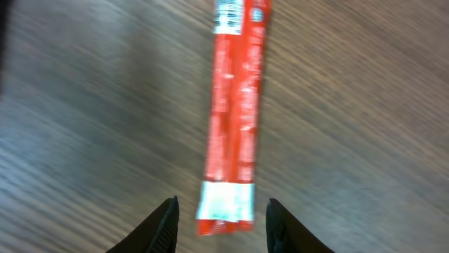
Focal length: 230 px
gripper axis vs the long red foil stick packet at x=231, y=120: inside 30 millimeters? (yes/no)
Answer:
yes
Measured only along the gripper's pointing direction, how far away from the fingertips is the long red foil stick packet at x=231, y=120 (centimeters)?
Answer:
5.3 centimeters
